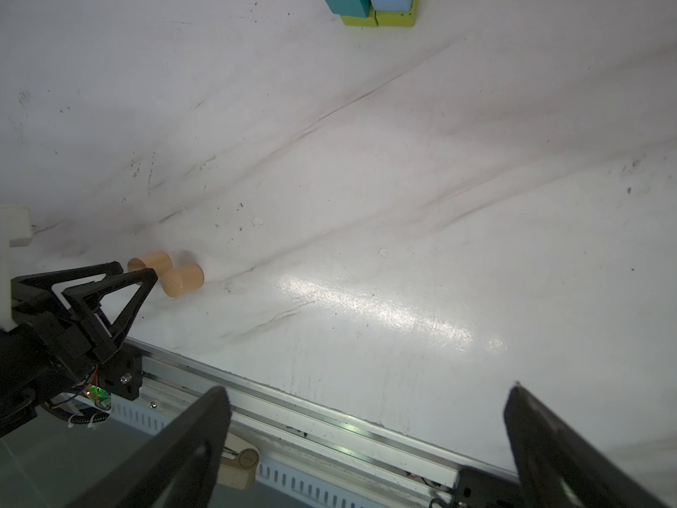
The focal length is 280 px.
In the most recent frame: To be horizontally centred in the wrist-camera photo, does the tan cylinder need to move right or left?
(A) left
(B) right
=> (B) right
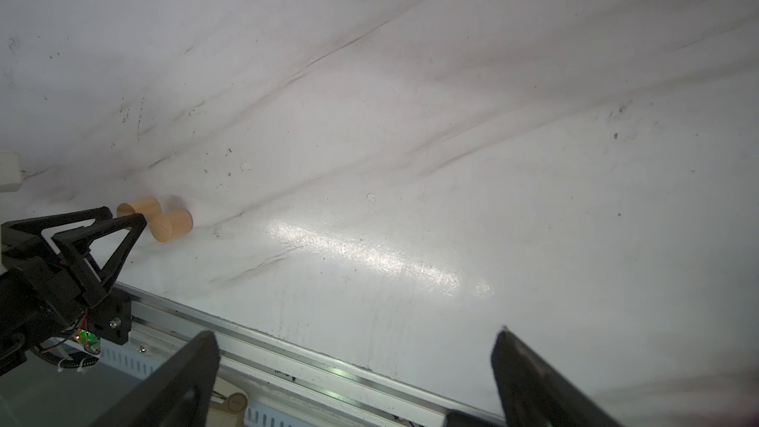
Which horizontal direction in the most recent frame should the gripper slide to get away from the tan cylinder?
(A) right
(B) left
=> (A) right
